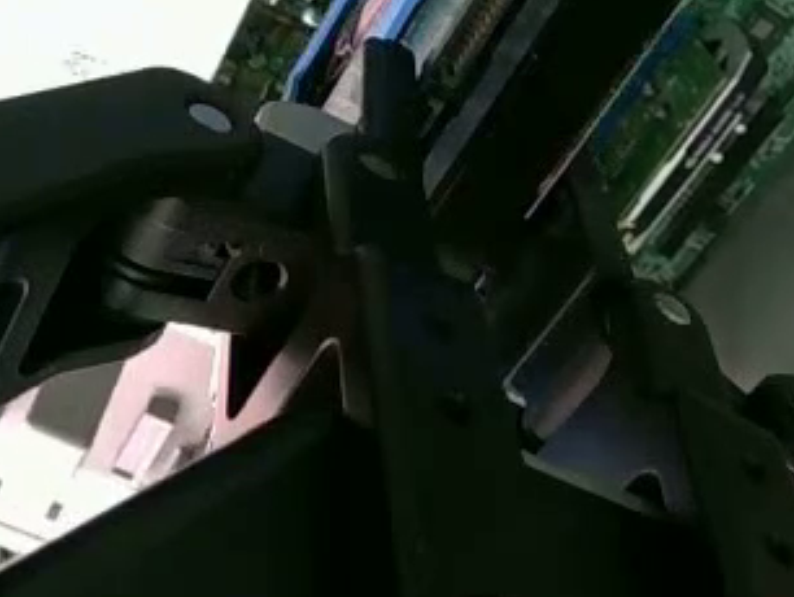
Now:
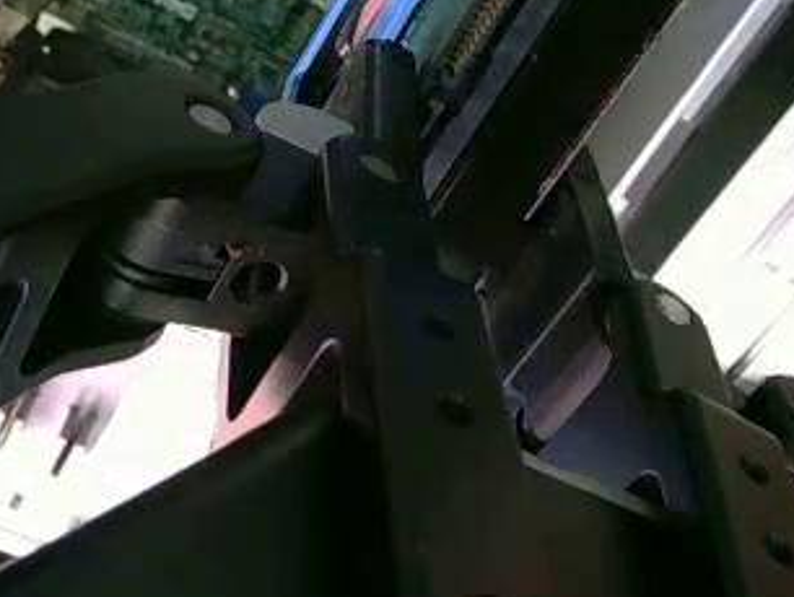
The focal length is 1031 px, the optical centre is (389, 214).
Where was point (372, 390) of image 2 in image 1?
on the gripper
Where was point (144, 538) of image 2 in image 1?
on the gripper
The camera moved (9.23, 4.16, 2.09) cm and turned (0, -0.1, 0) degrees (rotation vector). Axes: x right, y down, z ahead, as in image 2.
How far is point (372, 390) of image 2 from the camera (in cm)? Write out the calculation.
Same point in image 1: it moves with the camera, so can't triangulate
Depth by eye ≈ 8.2 cm
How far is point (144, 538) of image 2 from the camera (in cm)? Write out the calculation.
Same point in image 1: it moves with the camera, so can't triangulate
Depth by eye ≈ 6.9 cm
